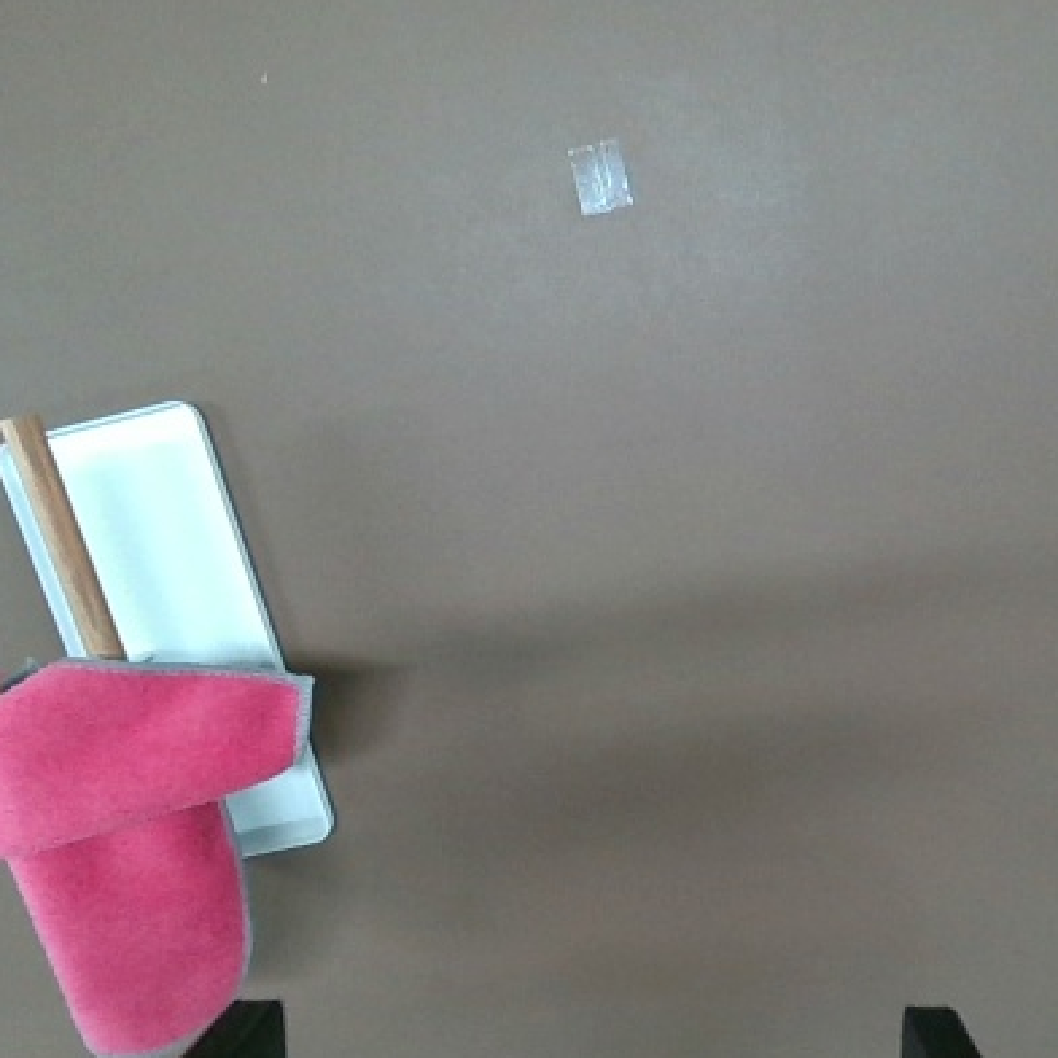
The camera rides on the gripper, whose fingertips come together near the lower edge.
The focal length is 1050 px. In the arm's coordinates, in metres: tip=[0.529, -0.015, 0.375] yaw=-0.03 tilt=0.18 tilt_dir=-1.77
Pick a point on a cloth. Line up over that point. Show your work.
Cloth: pixel (92, 773)
Going straight down, the gripper lands at: (666, 558)
Offset right in the image ≈ -0.229 m
Offset up in the image ≈ -0.059 m
Image right, in the arm's axes = (cos(yaw), sin(yaw)) = (cos(-0.03), sin(-0.03)) = (1.000, -0.030)
Image up, in the arm's axes = (-sin(yaw), cos(yaw)) = (0.030, 1.000)
Move = offset right × image right + offset up × image up = -0.229 × (1.000, -0.030) + (-0.059) × (0.030, 1.000) = (-0.231, -0.052) m
Goal = tip + move = (0.529, -0.015) + (-0.231, -0.052) = (0.298, -0.067) m
Length of the move = √((-0.231)² + (-0.052)²) = 0.237 m
Already lined up (within 0.02 m)? 0.237 ≥ 0.02, so no
